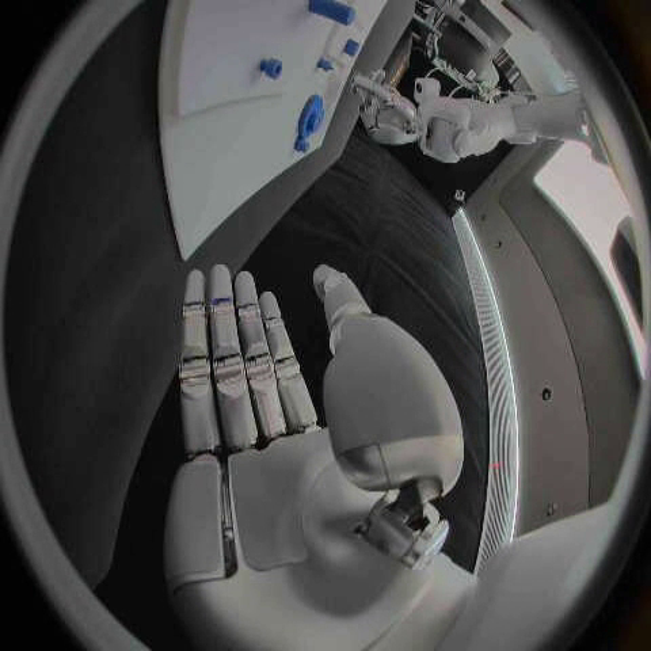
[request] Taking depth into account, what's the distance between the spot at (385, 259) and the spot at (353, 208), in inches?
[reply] 14.5 inches.
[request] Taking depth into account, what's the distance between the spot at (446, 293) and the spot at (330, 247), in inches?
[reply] 42.0 inches.
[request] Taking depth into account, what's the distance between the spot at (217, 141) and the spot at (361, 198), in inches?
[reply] 53.3 inches.
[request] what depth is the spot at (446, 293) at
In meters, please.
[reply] 1.287 meters.
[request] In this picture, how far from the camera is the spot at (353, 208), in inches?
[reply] 44.7 inches.
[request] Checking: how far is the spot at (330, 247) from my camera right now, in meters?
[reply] 0.914 meters.
